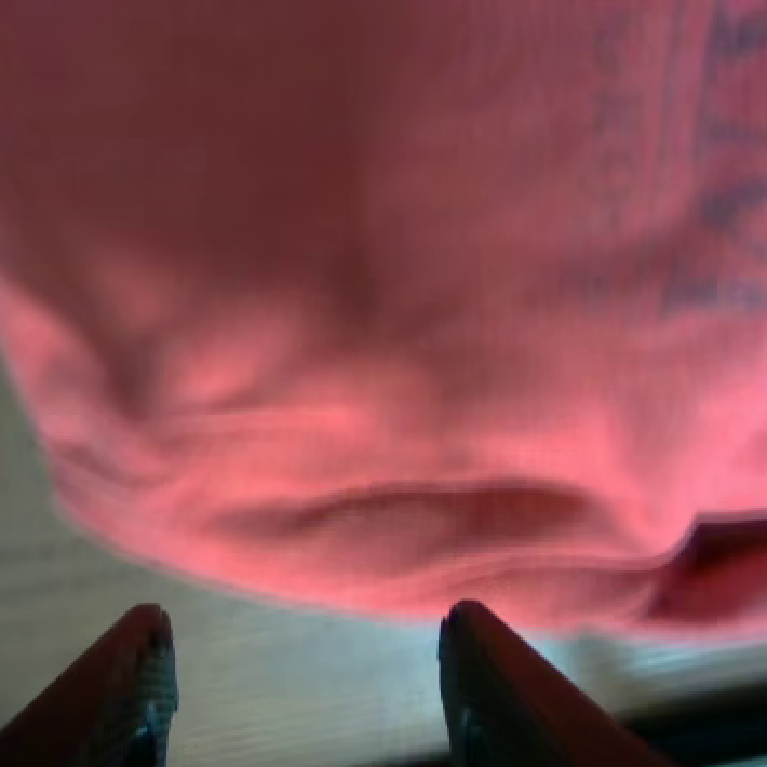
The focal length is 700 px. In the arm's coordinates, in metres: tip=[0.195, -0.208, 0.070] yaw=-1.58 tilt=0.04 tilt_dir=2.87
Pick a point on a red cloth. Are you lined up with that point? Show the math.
Red cloth: at (487, 288)
Where the gripper would land: (307, 394)
Gap right in the picture ≈ 0.037 m
Gap up in the picture ≈ 0.025 m
Picture right, in the arm's axes = (cos(yaw), sin(yaw)) = (cos(-1.58), sin(-1.58)) = (-0.009, -1.000)
Picture up, in the arm's axes = (-sin(yaw), cos(yaw)) = (1.000, -0.009)
Move = gap right · picture right + gap up · picture up = 0.037 · (-0.009, -1.000) + 0.025 · (1.000, -0.009) = (0.025, -0.037) m
Target = tip + move = (0.195, -0.208) + (0.025, -0.037) = (0.220, -0.245) m
Distance to move = √(0.025² + (-0.037)²) = 0.045 m
Lined up (within 0.02 m)? 0.045 ≥ 0.02, so no
